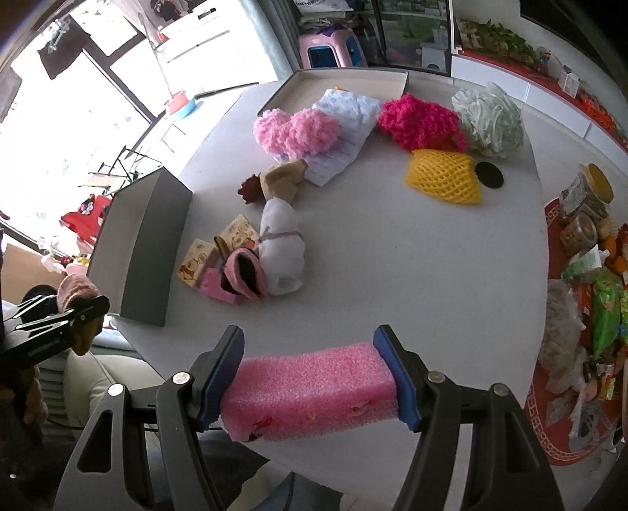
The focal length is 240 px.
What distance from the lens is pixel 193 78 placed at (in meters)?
1.694

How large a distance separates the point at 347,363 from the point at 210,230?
0.366 metres

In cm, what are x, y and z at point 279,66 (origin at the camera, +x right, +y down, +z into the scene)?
(-18.1, -124.7, 109.5)

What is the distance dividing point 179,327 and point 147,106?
8.807 feet

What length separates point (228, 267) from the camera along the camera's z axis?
26.9cm

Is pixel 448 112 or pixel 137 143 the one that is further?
pixel 137 143

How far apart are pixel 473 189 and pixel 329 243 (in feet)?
0.710

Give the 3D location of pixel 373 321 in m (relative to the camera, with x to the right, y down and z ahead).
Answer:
(0.075, 0.061, 0.269)

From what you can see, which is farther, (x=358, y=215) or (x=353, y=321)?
(x=358, y=215)

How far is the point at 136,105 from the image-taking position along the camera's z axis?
5.120ft

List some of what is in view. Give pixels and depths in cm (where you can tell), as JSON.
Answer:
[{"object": "shallow tray", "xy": [345, 79], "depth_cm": 44.0}, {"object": "white table", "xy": [412, 256], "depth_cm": 28.0}, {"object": "yellow foam net", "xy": [443, 177]}, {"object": "pink foam sponge", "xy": [309, 388], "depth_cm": 8.4}]

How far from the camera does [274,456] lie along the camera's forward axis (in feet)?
0.786

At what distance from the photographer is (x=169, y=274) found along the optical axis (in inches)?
14.96

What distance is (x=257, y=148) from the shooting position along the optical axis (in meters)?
0.437

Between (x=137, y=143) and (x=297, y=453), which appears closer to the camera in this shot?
(x=297, y=453)

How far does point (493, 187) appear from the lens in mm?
270

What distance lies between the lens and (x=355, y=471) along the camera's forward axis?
0.209 meters

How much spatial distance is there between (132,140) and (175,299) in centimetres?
260.9
